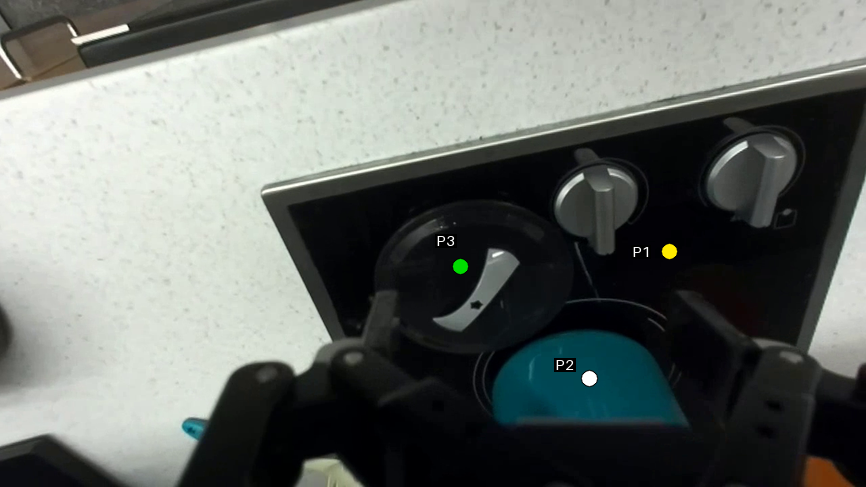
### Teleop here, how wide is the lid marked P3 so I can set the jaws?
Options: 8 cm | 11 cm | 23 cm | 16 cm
11 cm

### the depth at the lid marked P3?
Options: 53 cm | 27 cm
27 cm

